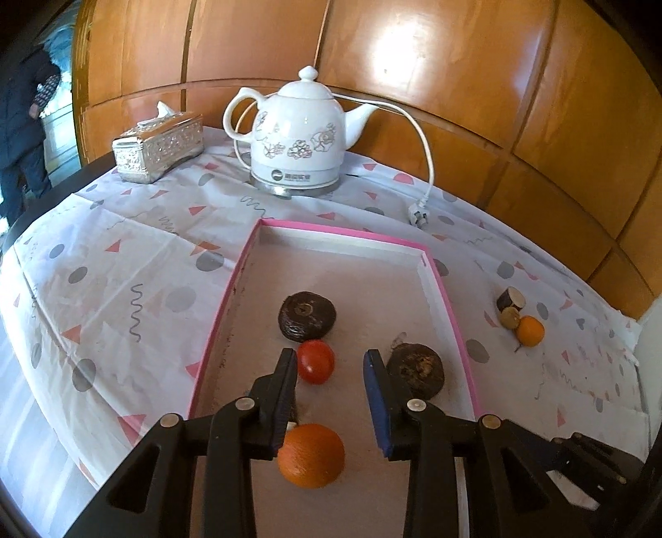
### Let me know the depth of pixel <171, 204>. Measure in m.
0.306m.

### Need depth of pixel <322, 196> from the camera. Measure in m.
0.373m.

### How far is pixel <142, 388> from me, looking through this camera (m)?
0.140m.

### In this image, which is closer: pixel <201, 325> or pixel <501, 340>?
Pixel <201, 325>.

### Compute the depth of pixel <131, 378> in camera coordinates. Measure in m.
0.142m.

### What is the distance between the camera and pixel <324, 440> (m)?
0.117m.

### Estimate, in the real 3D scene, the distance from pixel <201, 325> to pixel <322, 196>. Measure in m.
0.268m.

